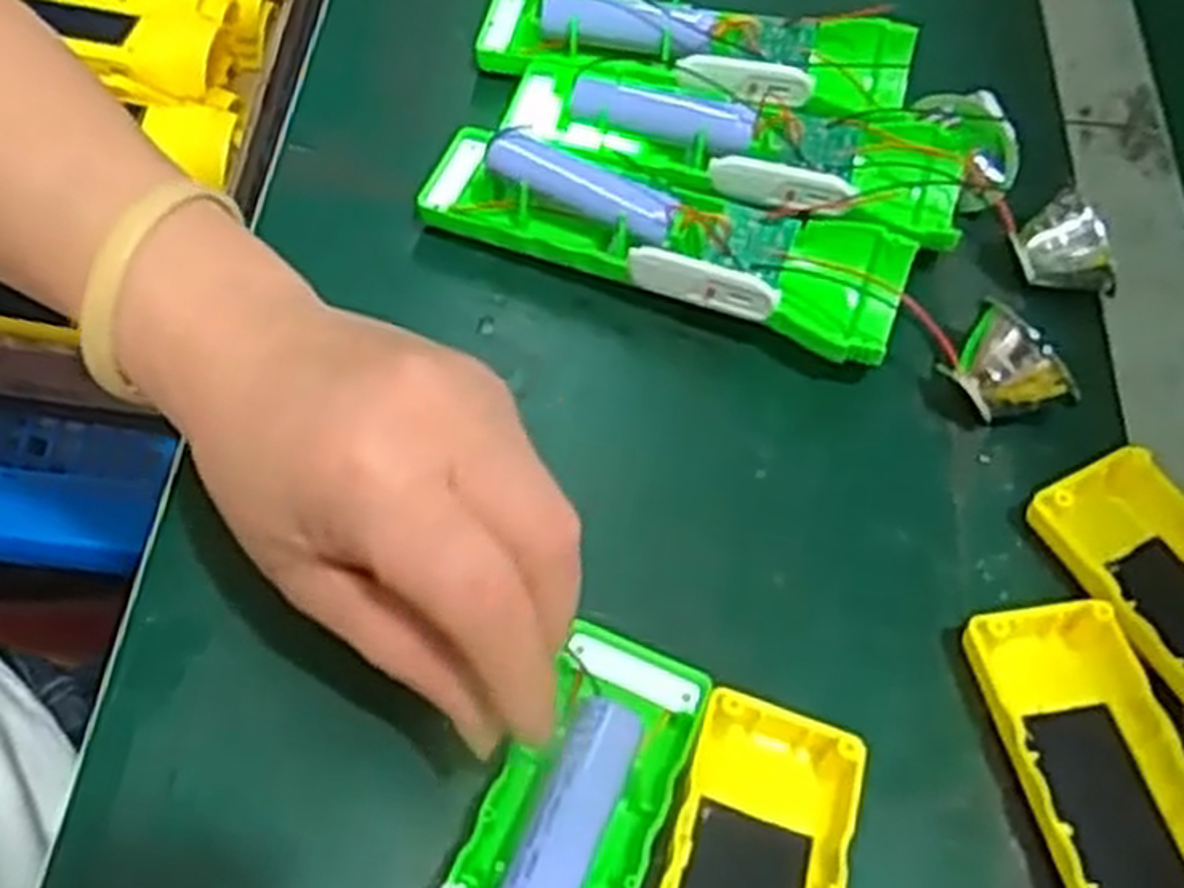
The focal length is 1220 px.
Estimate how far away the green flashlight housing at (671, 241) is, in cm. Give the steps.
Edge pixels: (438, 159), (900, 310)
Physical size ≈ 16.4 cm
Size in the image = √((900 - 438)² + (310 - 159)²) = 486 px
Distance from the camera = focal length × physical size / size in the image = 1220 × 16.4 / 486 = 41.2 cm
